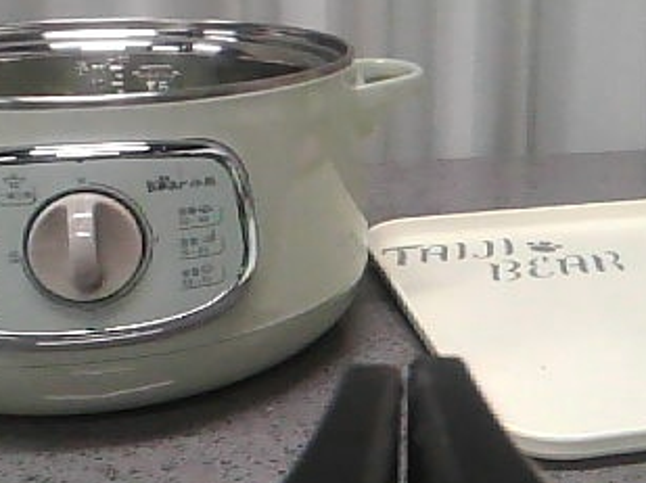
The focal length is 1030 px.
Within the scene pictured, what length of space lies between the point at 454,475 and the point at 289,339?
0.34m

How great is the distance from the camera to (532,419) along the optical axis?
1.334 ft

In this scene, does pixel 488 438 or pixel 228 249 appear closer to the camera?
pixel 488 438

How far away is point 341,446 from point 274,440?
0.32 meters

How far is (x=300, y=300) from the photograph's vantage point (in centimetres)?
42.8

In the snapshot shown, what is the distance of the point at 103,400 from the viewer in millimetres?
402

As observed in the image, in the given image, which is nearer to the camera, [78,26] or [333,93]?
[333,93]

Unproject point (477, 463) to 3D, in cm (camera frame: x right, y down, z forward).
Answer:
(1.4, 2.0, 9.2)

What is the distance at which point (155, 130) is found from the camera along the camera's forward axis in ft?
1.23

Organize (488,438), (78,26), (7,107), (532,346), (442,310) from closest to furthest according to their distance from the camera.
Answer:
(488,438) → (7,107) → (532,346) → (442,310) → (78,26)

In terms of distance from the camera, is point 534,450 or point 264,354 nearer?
point 534,450

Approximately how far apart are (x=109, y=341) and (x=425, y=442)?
299mm

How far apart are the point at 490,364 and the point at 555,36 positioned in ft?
1.51

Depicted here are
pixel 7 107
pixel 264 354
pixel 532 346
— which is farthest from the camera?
pixel 532 346

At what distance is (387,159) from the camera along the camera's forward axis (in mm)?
828

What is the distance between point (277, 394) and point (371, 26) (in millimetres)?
442

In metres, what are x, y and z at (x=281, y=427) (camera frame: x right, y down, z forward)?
(-0.016, 0.074, 0.418)

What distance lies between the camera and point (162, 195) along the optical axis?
375 mm

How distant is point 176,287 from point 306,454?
29.3 centimetres

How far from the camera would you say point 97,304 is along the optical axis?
37.6 centimetres

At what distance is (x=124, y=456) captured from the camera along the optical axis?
0.40m

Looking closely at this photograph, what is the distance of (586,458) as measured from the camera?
15.28 inches

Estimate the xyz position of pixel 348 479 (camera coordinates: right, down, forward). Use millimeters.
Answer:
(2, 21, 91)
